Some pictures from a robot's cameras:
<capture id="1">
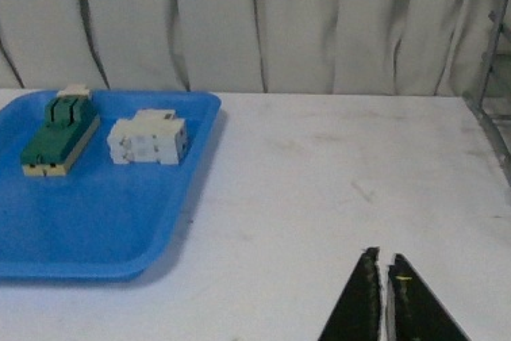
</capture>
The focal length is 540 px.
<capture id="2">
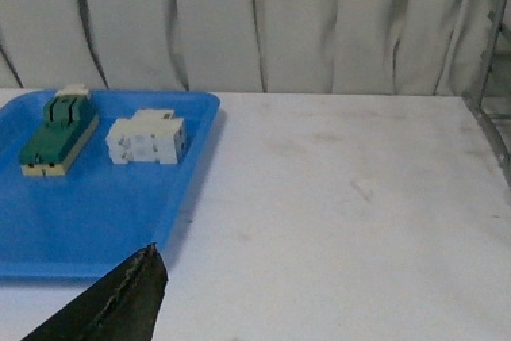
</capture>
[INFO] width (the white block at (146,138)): 8.5 centimetres
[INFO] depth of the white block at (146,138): 57.9 centimetres
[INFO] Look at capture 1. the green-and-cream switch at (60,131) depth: 60.1 centimetres
